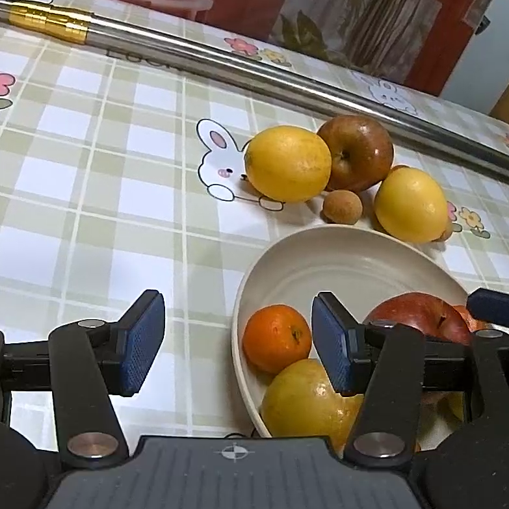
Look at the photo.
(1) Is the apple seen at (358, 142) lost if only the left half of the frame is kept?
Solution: yes
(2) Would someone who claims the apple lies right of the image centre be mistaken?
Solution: no
